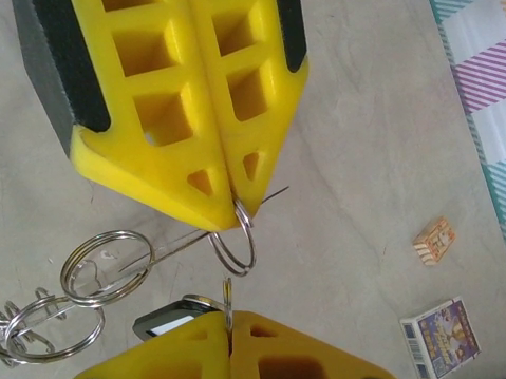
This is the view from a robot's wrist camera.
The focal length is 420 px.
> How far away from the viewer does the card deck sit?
0.40 metres.
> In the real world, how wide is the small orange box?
0.03 metres.
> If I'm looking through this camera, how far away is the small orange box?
0.45 metres.
